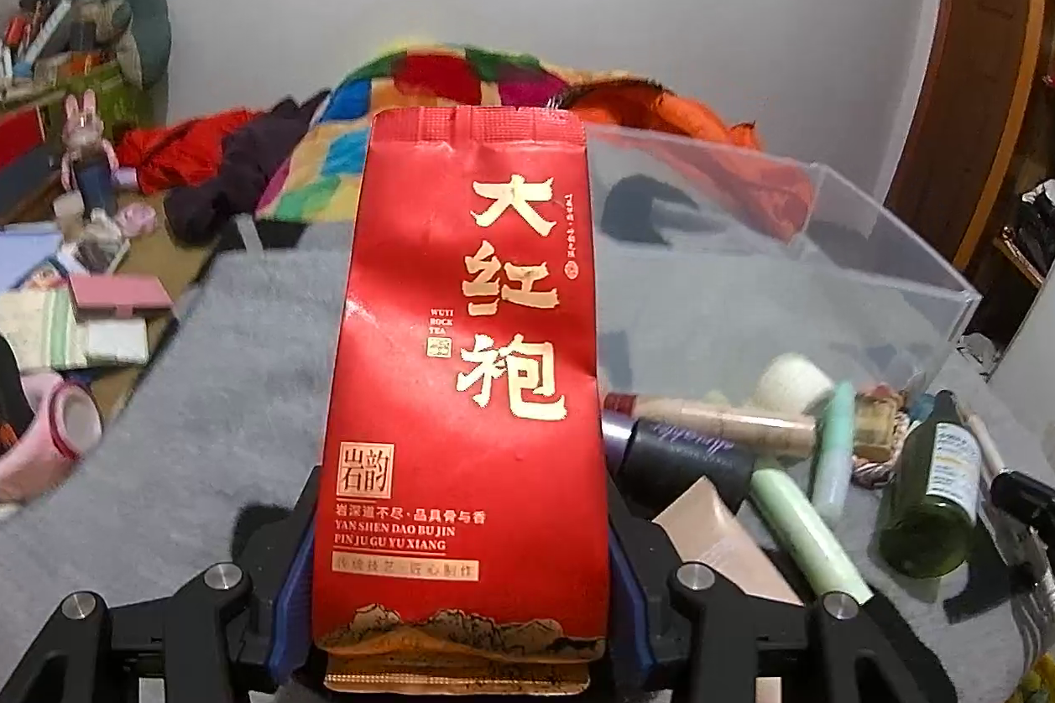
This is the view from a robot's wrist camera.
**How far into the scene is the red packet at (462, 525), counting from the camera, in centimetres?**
~8.7 cm

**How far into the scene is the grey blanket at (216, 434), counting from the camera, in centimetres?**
~17.7 cm

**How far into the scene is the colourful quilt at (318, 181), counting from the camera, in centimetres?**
~62.0 cm

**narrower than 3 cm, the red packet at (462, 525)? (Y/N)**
N

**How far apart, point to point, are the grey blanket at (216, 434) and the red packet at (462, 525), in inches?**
~5.1 in

